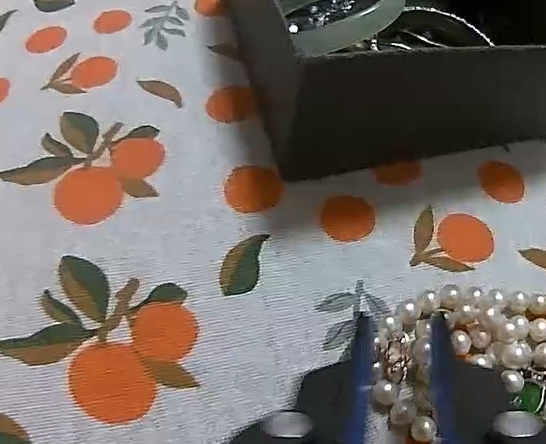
1. How far is the box located at x=429, y=97 from where the picture was taken (centimetres)?
15.7 cm.
2. How far is the spot at x=266, y=156 from where the picture was taken (centimetres)?
18.7 cm.
3. How far is the spot at x=274, y=378 from where the picture was taken (centimetres)?
14.1 cm.
4. How far is the spot at x=543, y=25 from where the picture was taken (centimetres)?
18.6 cm.
5. How far is the spot at x=532, y=189 from where the picture was taken (centimetres)?
18.6 cm.
6. How far is the spot at x=341, y=325 from where the picture was taken (centimetres)?
15.1 cm.
7. Can you estimate how far the spot at x=266, y=156 is from the box located at x=429, y=97 (centimetres)?
6.4 cm.
